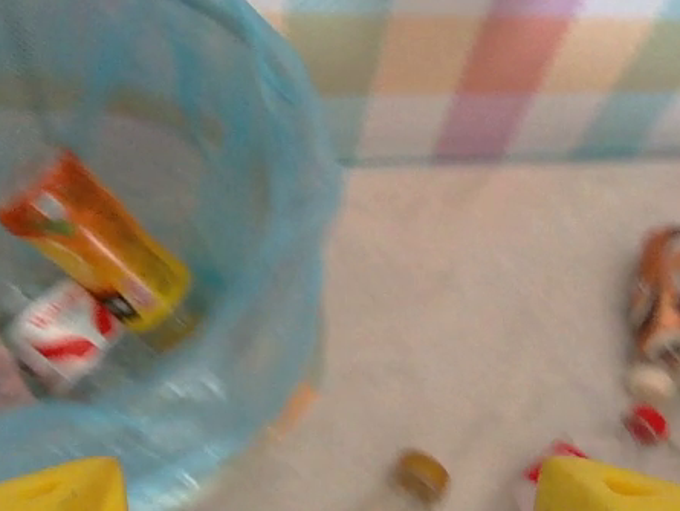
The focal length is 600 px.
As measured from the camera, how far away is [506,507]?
0.459 meters

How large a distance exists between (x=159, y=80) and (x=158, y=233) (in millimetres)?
132

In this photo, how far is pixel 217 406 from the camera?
0.644ft

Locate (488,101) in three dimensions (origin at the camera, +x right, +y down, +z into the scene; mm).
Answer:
(151, -157, 617)

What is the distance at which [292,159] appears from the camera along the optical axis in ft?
0.790

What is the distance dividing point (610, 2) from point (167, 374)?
0.534 metres

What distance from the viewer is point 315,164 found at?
0.785 ft

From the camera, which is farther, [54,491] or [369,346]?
[369,346]

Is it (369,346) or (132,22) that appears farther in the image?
(369,346)

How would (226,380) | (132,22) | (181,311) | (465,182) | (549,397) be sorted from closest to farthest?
(226,380)
(132,22)
(181,311)
(549,397)
(465,182)

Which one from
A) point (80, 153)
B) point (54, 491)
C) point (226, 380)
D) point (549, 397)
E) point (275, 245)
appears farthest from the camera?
point (549, 397)

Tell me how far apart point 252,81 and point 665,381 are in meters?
0.432

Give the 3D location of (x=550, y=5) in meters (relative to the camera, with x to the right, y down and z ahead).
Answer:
(0.186, -0.221, 0.533)

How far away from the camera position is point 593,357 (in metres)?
0.546

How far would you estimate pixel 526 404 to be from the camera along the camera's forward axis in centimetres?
51.0

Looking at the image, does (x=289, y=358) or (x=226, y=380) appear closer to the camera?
(x=226, y=380)

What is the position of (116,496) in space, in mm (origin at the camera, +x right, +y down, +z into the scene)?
(-34, 36, 89)

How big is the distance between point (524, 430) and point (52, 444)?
415mm

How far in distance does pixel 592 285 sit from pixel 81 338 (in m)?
0.466

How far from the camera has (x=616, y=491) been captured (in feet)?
0.256

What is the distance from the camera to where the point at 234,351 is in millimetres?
196

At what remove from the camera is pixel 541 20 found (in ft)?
1.785

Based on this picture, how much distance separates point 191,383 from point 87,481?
4.23 inches
